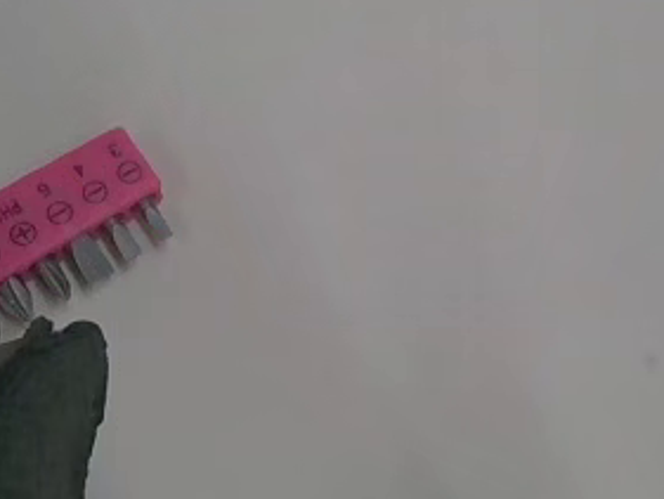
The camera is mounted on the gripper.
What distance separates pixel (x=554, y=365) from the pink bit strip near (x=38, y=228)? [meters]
Estimated: 0.10 meters.

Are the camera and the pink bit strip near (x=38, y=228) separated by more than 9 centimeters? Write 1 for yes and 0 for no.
1

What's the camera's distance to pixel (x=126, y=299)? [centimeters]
17 centimeters from the camera.

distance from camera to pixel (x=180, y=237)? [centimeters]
Maybe 18 centimeters.

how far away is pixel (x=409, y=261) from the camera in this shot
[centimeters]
Roughly 18 centimeters from the viewpoint.

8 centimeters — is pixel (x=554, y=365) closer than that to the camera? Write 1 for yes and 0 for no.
0

